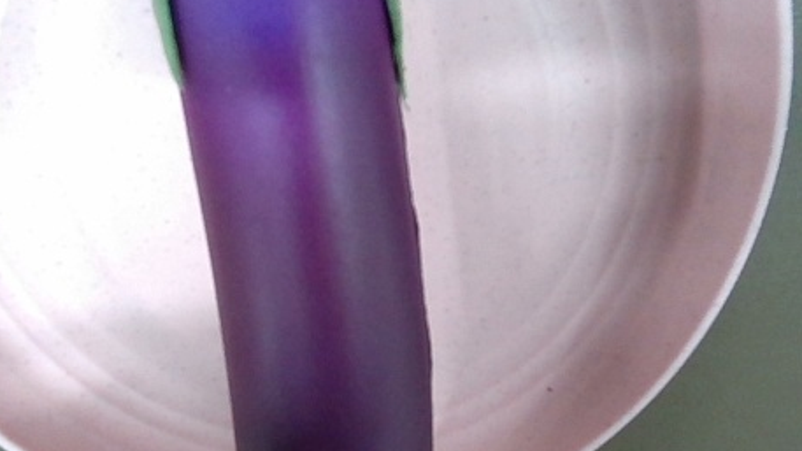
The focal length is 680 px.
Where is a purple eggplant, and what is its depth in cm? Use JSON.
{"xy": [279, 2], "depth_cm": 9.7}
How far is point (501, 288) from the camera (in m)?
0.174
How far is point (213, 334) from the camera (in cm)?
17.7
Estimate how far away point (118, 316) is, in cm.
17.1
